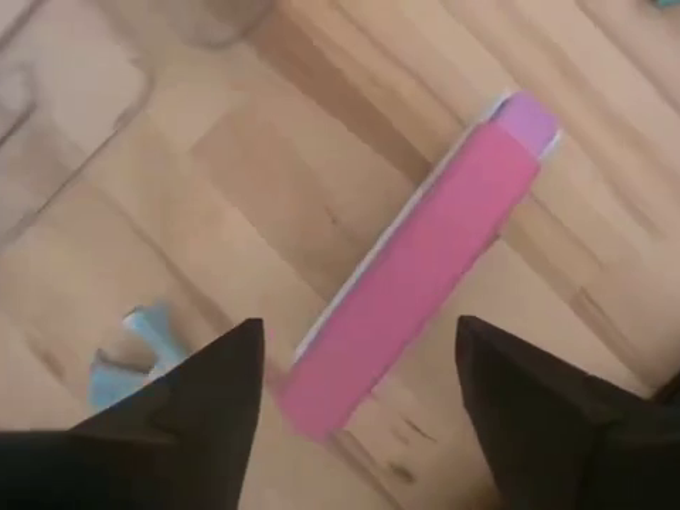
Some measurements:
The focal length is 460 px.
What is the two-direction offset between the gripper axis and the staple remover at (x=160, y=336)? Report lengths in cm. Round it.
Left 10 centimeters; down 7 centimeters.
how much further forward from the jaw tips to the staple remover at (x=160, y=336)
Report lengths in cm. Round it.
12 centimeters.
